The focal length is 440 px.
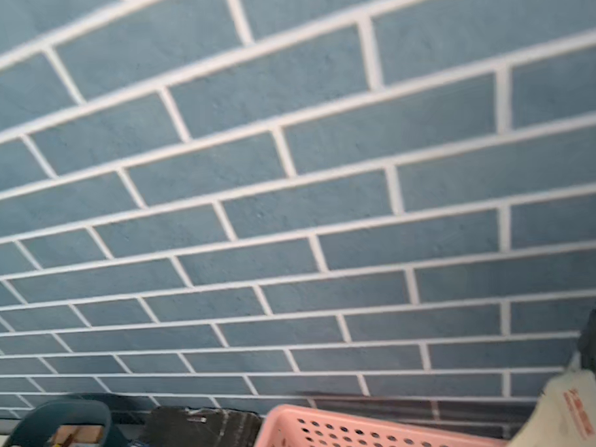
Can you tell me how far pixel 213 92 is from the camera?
27.9 cm

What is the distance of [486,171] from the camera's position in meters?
0.28

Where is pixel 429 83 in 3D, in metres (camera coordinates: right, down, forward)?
(0.069, -0.068, 0.253)

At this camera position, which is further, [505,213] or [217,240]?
[217,240]

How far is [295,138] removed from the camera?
28.7 centimetres

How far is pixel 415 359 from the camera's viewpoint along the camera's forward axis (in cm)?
39.4

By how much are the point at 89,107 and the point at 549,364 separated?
0.40 m

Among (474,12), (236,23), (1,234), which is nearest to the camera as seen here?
(474,12)

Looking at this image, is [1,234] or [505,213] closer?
[505,213]

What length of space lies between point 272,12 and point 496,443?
327mm

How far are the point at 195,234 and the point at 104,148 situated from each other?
0.293ft

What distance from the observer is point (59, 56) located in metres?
0.28

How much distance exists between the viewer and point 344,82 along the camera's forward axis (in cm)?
26.1

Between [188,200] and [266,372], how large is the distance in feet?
0.69

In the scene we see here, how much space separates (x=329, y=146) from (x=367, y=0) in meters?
0.08

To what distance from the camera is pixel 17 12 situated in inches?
10.63

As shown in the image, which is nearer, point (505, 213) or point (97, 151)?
point (505, 213)

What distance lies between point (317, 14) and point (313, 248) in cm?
15.1

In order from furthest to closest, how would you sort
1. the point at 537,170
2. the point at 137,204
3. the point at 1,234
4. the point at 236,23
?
the point at 1,234, the point at 137,204, the point at 537,170, the point at 236,23

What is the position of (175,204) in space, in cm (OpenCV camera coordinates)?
(-9.6, -1.2, 33.9)

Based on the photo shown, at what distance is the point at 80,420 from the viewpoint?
21.86 inches

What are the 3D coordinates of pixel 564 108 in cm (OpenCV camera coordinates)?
(13.6, -5.4, 25.0)

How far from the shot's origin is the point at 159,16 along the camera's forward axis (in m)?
0.26
